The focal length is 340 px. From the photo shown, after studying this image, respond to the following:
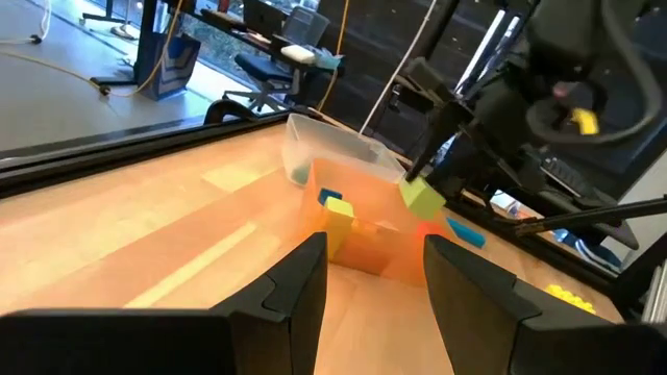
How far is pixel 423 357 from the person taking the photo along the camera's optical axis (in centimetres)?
31.5

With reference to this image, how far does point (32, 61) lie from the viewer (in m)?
2.402

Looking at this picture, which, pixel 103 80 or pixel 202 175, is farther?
pixel 103 80

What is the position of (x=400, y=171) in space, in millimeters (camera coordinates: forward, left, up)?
(550, -104, 32)

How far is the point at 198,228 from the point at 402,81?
0.893 metres

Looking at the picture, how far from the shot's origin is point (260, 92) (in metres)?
3.445

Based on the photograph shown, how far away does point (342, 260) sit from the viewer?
1.245 ft

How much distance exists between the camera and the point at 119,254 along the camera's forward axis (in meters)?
0.278

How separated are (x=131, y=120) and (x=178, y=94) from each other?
2.661 ft

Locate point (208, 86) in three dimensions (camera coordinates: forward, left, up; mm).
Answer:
(3465, 1317, 1074)

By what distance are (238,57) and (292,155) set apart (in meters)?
3.102

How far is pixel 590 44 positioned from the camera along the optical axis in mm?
244

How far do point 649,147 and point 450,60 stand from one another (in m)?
1.783

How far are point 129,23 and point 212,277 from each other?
451.7 centimetres

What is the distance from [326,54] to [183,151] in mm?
1984

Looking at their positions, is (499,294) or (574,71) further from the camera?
(574,71)

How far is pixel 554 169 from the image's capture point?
3.447 feet

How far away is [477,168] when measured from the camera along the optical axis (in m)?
0.341

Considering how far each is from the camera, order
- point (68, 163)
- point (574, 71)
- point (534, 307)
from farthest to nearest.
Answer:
point (68, 163), point (574, 71), point (534, 307)

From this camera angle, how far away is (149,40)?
2.635 meters

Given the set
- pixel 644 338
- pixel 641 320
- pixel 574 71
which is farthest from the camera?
pixel 641 320

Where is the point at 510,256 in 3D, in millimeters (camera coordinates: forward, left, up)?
(593, -306, -116)

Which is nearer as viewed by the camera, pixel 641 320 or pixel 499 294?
pixel 499 294
